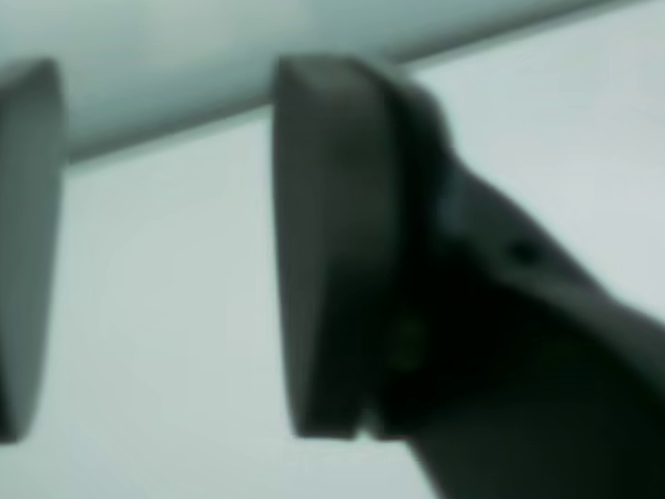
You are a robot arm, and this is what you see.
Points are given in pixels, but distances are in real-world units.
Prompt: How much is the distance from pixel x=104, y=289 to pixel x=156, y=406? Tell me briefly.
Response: Around 3.5 inches.

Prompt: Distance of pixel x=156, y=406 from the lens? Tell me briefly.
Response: About 20.1 inches.

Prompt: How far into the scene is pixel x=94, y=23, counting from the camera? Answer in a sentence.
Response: Pixel x=94, y=23 sits about 22.0 inches away.

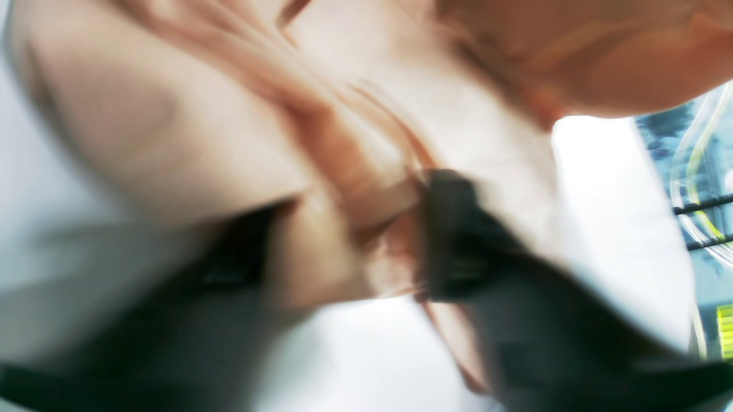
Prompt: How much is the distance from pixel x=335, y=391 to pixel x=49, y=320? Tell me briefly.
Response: Around 2.9 inches.

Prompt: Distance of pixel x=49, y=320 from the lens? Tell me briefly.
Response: About 2.5 inches.

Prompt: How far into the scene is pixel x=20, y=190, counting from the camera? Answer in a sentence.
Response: Pixel x=20, y=190 sits about 2.6 inches away.

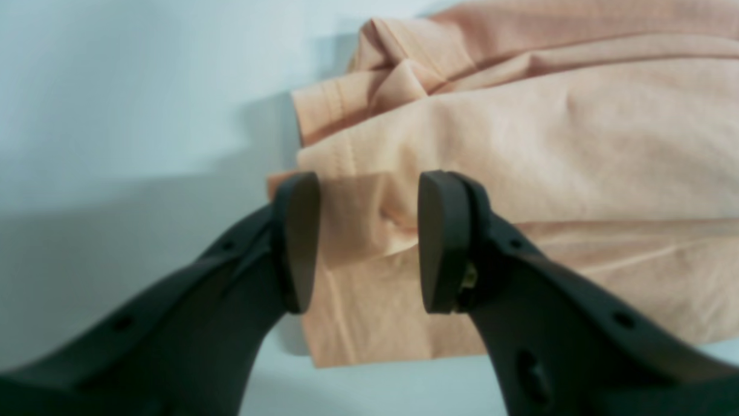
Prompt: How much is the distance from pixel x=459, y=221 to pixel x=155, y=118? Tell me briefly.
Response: Around 7.2 inches.

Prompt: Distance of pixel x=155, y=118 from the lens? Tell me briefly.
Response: About 7.3 inches.

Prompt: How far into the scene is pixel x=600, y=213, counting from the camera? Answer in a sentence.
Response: Pixel x=600, y=213 sits about 5.5 inches away.

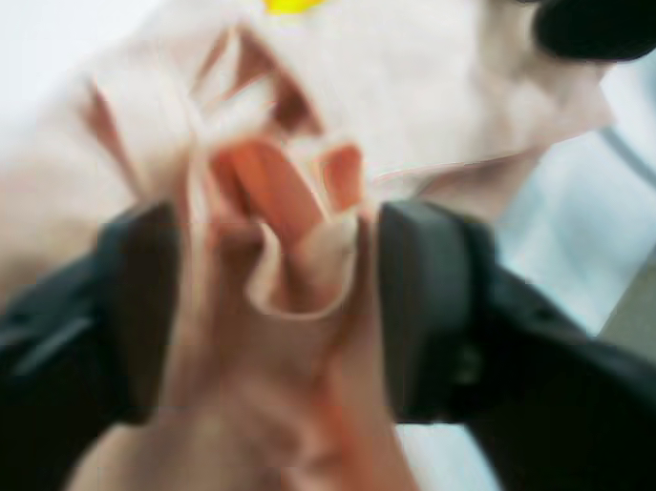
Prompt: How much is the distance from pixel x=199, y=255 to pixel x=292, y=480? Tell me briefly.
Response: Around 3.5 inches.

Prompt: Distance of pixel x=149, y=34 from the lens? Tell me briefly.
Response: About 7.8 inches.

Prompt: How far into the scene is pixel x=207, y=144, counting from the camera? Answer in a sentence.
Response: Pixel x=207, y=144 sits about 7.5 inches away.

